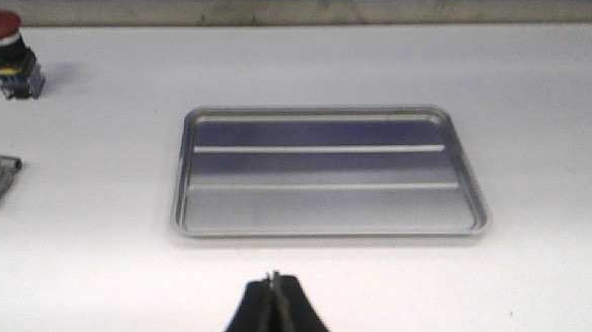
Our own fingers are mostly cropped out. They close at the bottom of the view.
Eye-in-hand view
The left/right gap between the gripper fingers and the grey tray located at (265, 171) measures 4 mm left.
The approach-axis offset between the TCP and the grey tray is 292 mm.
